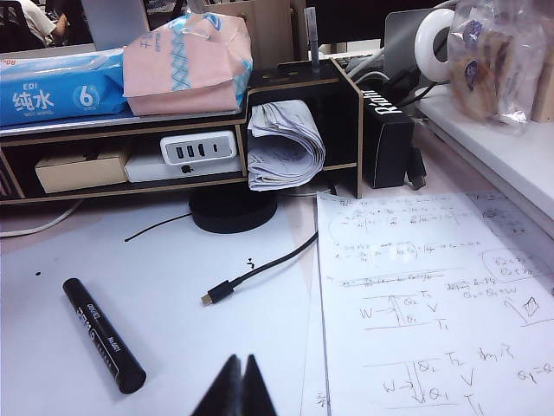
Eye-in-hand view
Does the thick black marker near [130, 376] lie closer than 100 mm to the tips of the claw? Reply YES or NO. NO
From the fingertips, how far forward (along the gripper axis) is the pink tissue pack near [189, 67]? Roughly 332 mm
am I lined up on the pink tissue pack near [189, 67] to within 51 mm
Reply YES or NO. NO
